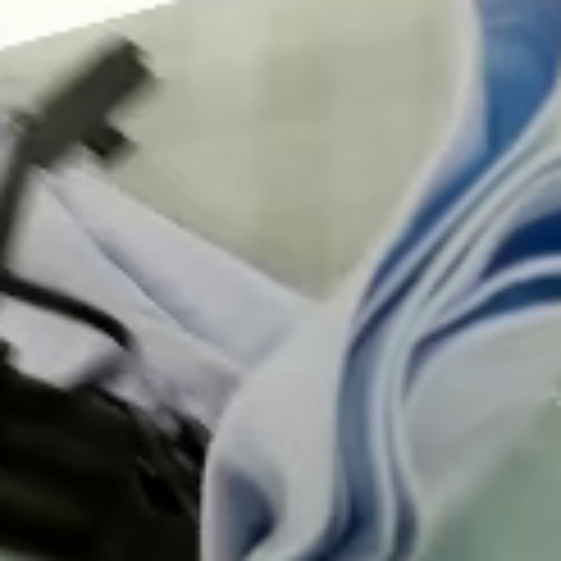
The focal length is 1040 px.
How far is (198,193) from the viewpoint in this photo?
53.1cm

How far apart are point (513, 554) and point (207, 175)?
238 mm

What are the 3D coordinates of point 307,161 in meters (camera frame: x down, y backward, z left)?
(-0.056, -0.510, -0.013)

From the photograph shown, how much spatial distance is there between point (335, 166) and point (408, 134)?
1.44 inches

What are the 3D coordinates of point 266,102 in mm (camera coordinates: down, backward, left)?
(-86, -528, 7)

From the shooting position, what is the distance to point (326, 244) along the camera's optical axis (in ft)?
1.620

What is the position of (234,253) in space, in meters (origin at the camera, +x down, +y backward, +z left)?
(-0.013, -0.511, 0.022)

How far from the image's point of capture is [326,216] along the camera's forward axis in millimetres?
498

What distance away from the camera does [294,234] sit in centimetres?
50.2

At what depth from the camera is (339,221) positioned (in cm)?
49.5

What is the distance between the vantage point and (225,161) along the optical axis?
1.735 ft

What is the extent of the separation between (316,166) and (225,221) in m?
0.052

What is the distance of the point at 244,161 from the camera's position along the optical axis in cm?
52.5

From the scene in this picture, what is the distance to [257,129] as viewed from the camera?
1.727 feet

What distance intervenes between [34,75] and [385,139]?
0.217 m

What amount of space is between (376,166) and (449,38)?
2.53 inches

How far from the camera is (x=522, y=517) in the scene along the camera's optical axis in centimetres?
41.8
